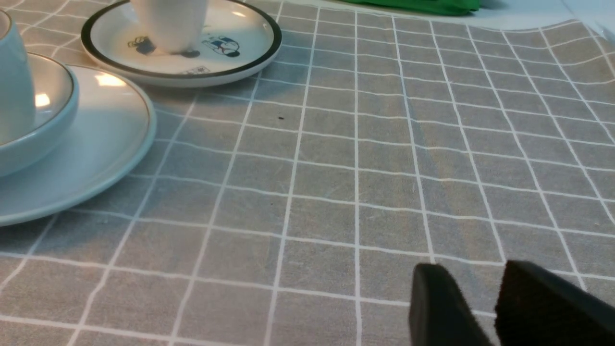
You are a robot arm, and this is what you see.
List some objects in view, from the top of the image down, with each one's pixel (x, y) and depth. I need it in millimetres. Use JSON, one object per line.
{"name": "white cup", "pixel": [173, 26], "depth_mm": 407}
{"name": "white plate with black rim", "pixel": [238, 40], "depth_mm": 471}
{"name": "light blue bowl", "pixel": [56, 87], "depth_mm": 305}
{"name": "white cup", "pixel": [18, 108], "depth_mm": 278}

